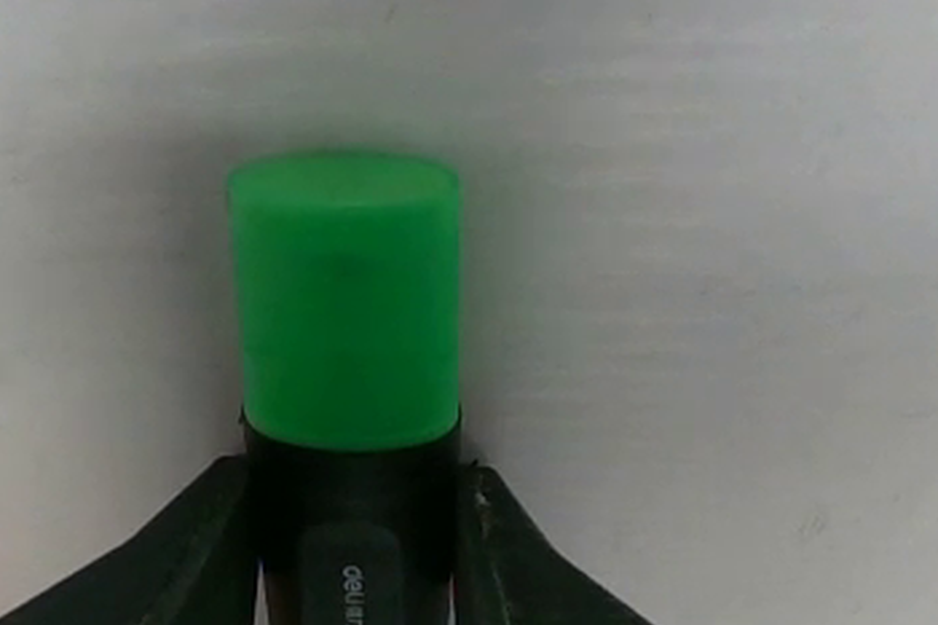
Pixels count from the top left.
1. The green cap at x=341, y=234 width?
2.5 centimeters
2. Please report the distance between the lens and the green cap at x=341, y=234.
11.3 centimeters
